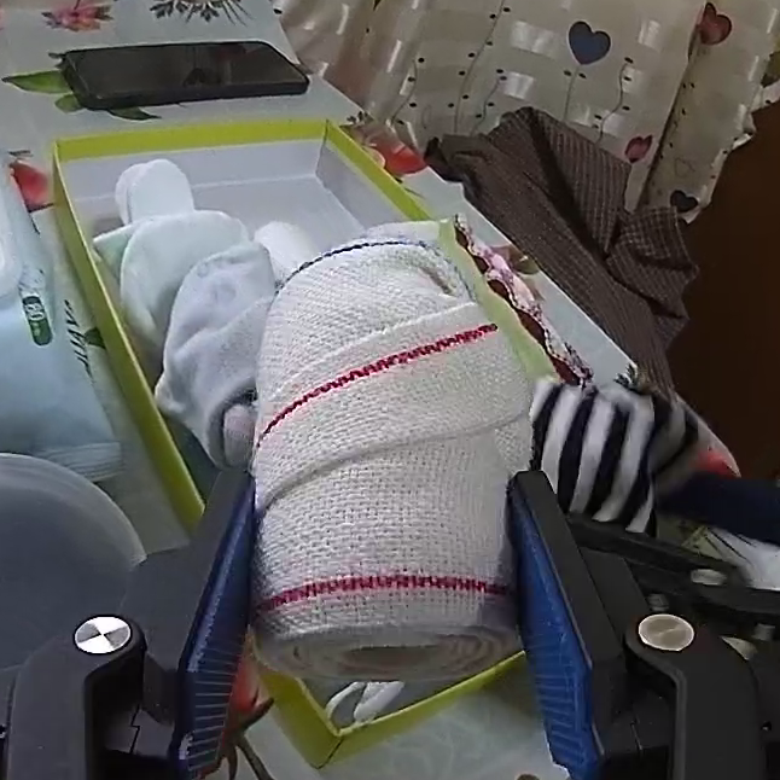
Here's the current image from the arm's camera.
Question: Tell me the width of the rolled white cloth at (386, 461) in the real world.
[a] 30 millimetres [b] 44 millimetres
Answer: [b]

